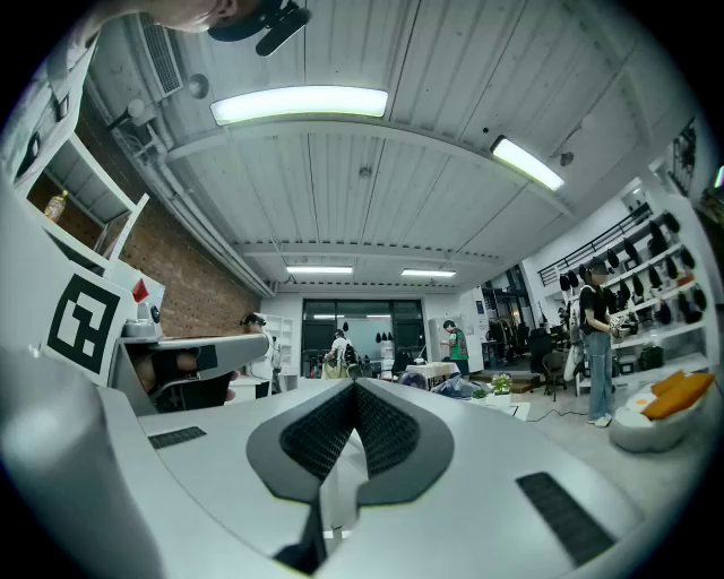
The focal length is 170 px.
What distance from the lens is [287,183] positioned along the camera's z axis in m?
1.750

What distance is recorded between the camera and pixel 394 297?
494.4cm

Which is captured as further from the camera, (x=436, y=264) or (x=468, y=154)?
(x=436, y=264)

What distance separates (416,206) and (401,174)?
0.570 metres

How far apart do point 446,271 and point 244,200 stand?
372.0 cm

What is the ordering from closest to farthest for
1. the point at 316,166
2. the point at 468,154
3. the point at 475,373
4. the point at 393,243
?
1. the point at 468,154
2. the point at 316,166
3. the point at 393,243
4. the point at 475,373

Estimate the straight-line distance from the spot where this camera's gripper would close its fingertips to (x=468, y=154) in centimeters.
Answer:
205.7

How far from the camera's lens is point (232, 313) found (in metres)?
2.983

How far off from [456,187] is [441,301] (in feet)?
12.086

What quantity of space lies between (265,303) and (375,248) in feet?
10.995

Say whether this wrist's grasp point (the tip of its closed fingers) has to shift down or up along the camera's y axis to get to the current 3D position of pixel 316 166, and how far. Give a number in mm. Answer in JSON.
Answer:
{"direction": "up", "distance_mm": 1436}

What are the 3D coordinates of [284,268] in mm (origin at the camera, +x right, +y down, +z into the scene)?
(-1671, -605, 3773)

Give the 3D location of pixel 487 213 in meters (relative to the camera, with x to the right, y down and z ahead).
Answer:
(1.983, -1.240, 2.082)

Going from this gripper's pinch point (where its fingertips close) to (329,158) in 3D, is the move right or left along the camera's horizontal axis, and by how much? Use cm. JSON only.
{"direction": "left", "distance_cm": 27.1}

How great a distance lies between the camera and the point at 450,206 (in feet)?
6.739

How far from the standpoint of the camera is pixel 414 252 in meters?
3.052

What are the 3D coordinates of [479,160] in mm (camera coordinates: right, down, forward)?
(1206, -1328, 1206)

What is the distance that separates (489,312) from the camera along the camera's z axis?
187.02 inches

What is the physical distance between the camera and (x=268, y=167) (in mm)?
1508

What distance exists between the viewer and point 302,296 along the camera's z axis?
15.175 feet

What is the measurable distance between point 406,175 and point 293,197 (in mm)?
1413

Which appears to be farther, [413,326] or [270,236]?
[413,326]

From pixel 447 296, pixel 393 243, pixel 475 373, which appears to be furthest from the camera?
pixel 447 296

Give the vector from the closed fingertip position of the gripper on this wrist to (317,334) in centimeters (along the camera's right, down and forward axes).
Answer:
(-107.5, 104.2, 448.4)

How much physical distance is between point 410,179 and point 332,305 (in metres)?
3.837

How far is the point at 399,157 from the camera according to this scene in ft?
4.833

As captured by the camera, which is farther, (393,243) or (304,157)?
(393,243)
